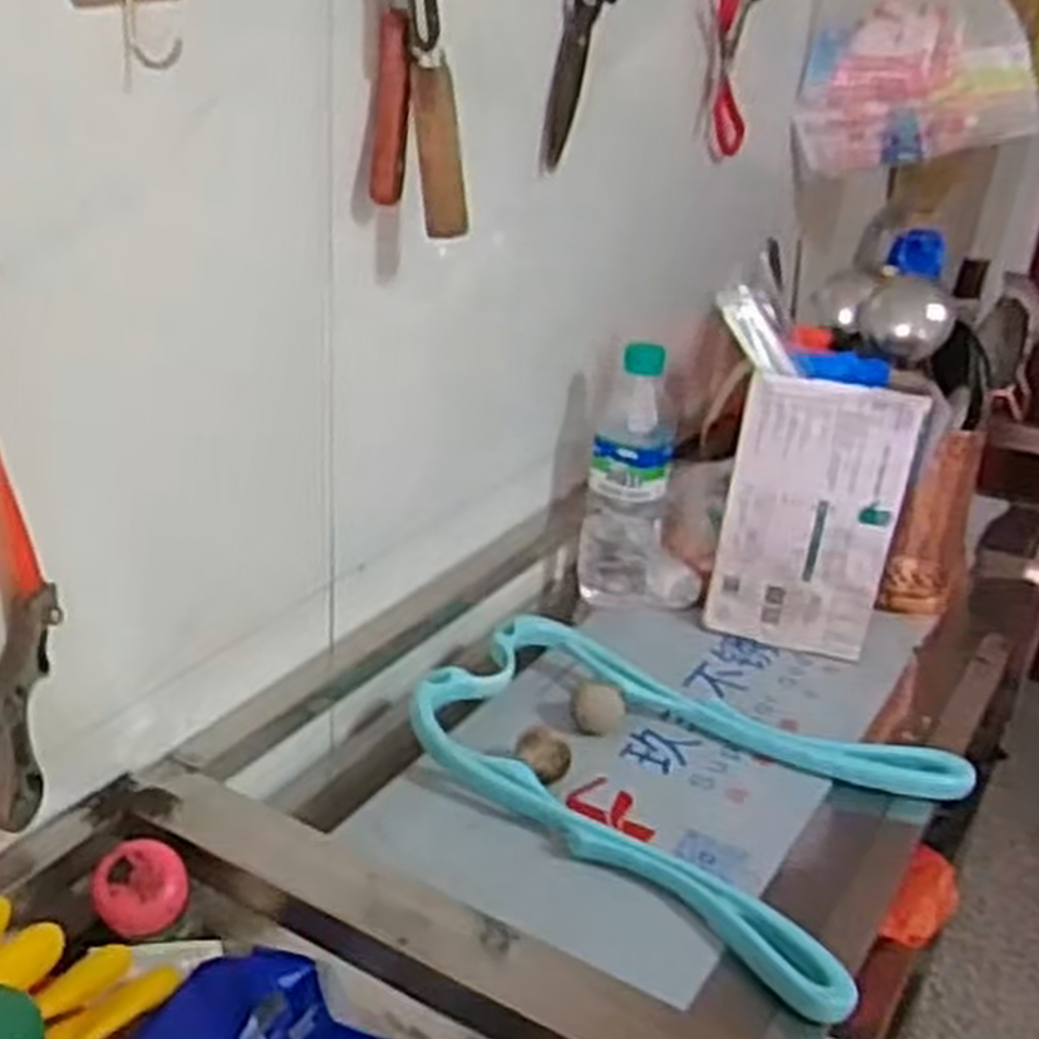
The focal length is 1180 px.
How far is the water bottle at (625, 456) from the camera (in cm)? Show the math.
Endpoints: (642, 341), (614, 605)
Actual size: about 21.8 cm
Size in pixels = sqrt((642 - 614)^2 + (605 - 341)^2) = 265 px
Depth = focal length * actual size / size in pixels = 1180 * 21.8 / 265 = 97.1 cm
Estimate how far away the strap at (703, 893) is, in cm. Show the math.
Endpoints: (415, 738), (848, 973)
Actual size: about 32.1 cm
Size in pixels = sqrt((848 - 415)^2 + (973 - 738)^2) = 493 px
Depth = focal length * actual size / size in pixels = 1180 * 32.1 / 493 = 76.8 cm
